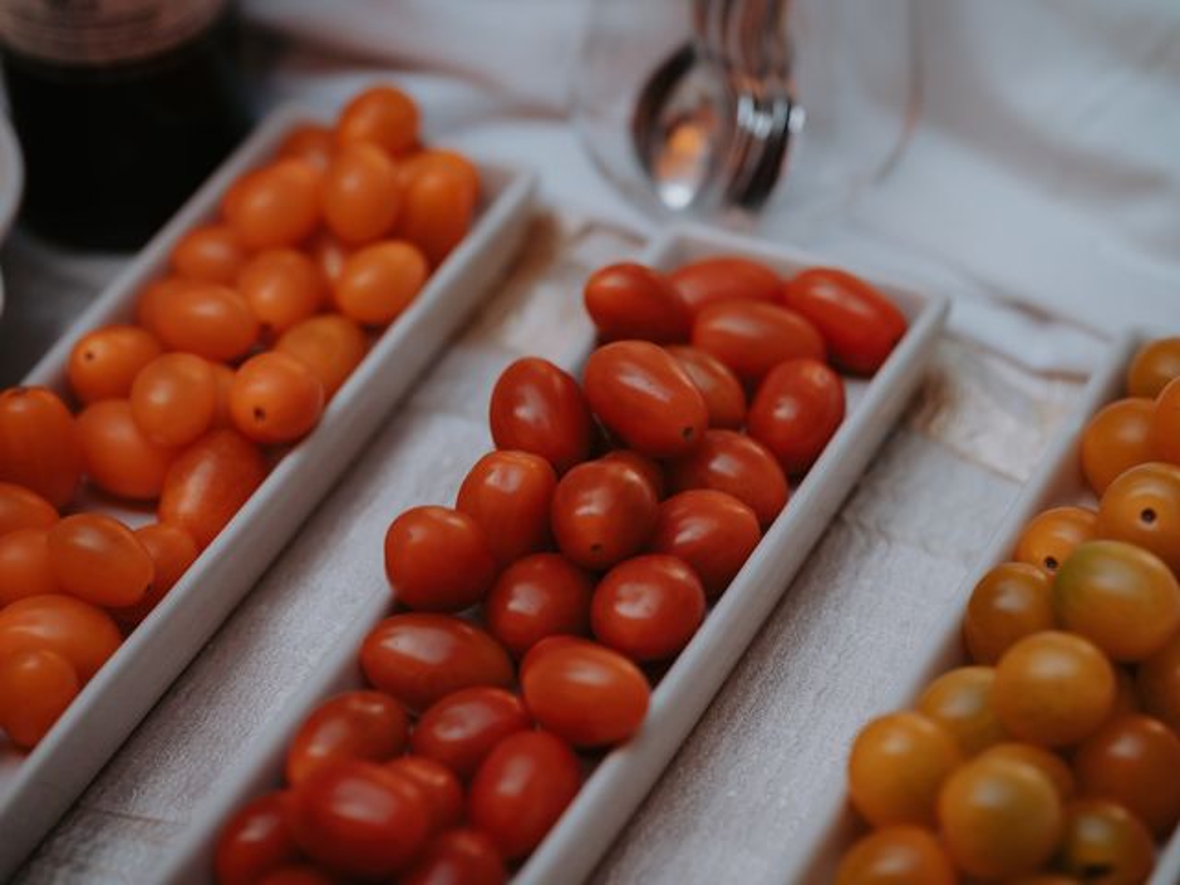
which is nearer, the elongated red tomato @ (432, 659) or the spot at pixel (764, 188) the elongated red tomato @ (432, 659)
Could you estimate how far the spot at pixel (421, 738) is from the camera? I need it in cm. 49.5 centimetres
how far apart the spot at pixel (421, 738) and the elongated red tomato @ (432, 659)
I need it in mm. 17 millimetres
